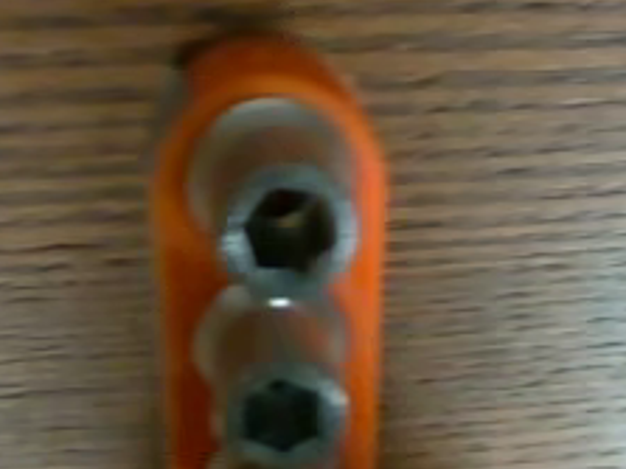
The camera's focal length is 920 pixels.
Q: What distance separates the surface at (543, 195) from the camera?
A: 77 mm.
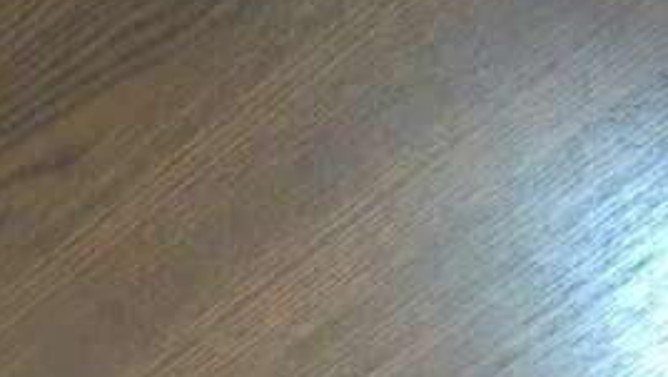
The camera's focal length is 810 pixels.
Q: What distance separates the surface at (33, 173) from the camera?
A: 259 mm.
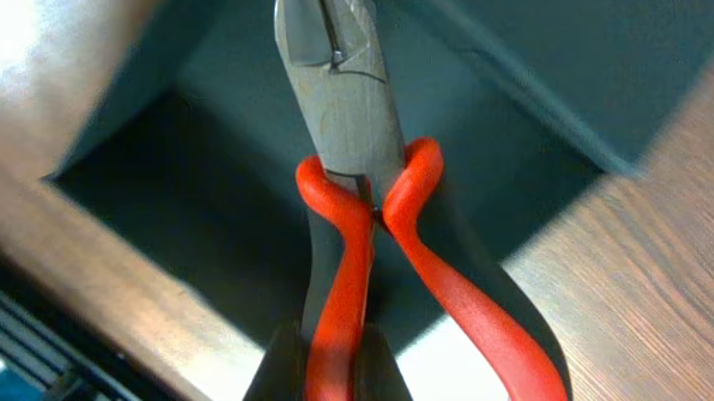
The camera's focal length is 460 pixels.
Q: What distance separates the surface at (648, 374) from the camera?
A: 322 mm.
